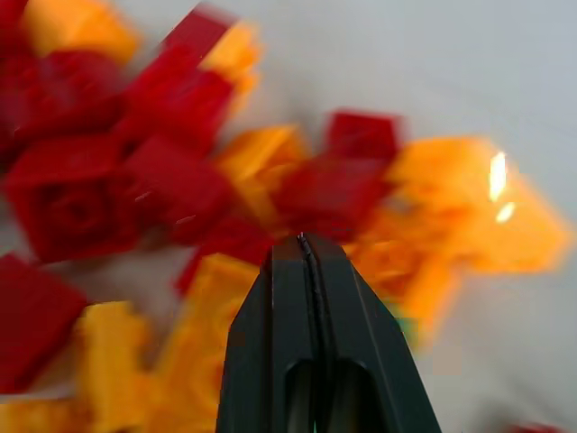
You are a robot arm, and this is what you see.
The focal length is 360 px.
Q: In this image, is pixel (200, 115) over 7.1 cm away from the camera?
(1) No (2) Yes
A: 2
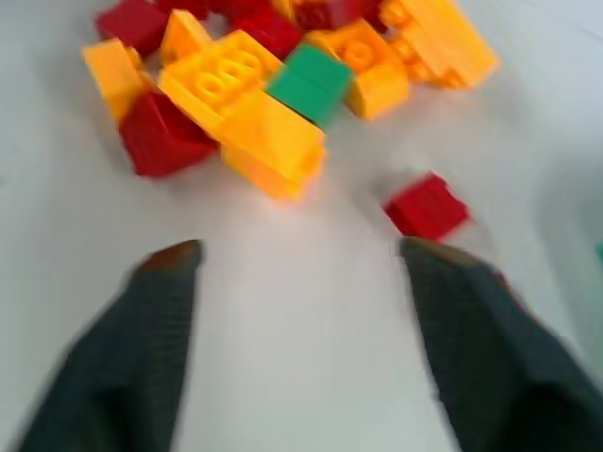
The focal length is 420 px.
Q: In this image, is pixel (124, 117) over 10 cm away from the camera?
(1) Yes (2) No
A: 1
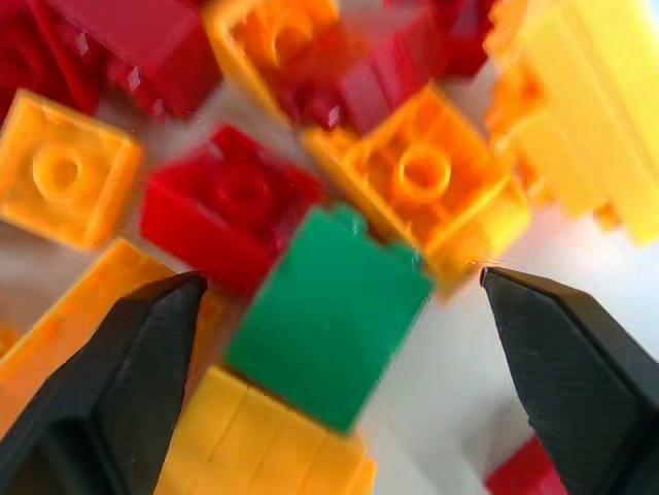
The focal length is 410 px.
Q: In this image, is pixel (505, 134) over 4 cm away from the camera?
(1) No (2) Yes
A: 2
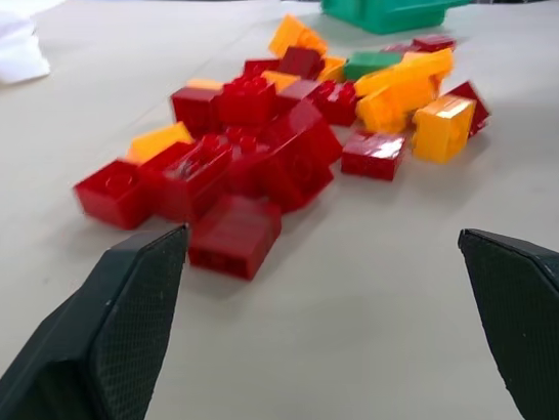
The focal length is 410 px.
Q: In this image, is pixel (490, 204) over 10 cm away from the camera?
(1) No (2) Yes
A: 2
